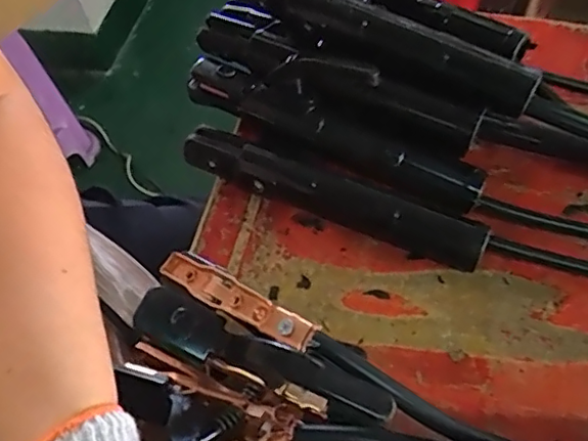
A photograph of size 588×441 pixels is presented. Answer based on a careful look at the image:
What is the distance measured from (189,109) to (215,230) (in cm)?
121.0

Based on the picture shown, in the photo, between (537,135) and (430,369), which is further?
(537,135)

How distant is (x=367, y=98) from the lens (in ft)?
1.20

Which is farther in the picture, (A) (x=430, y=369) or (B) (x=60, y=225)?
(A) (x=430, y=369)

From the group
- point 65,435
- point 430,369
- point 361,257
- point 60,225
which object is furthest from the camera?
point 361,257

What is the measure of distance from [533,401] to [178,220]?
35.9 centimetres

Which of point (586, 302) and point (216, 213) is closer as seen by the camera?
point (586, 302)

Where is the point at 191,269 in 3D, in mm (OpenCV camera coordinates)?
(-53, 25, 313)

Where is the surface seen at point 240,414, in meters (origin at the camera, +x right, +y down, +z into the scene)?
(-0.025, 0.091, 0.288)

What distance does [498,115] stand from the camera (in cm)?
34.5

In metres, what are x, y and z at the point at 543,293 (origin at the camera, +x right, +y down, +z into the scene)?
(0.142, 0.041, 0.343)

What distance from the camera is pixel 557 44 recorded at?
17.97 inches

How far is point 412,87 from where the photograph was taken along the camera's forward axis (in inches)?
13.93

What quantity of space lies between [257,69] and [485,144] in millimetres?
161

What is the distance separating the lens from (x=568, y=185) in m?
0.38

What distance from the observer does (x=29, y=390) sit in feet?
0.76

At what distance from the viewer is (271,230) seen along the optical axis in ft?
1.23

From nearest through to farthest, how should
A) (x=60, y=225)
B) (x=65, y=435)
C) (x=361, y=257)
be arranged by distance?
1. (x=65, y=435)
2. (x=60, y=225)
3. (x=361, y=257)

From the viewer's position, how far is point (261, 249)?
367 mm

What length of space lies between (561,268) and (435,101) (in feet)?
0.40

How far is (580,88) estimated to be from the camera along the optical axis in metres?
0.41

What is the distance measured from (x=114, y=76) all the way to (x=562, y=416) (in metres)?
1.42
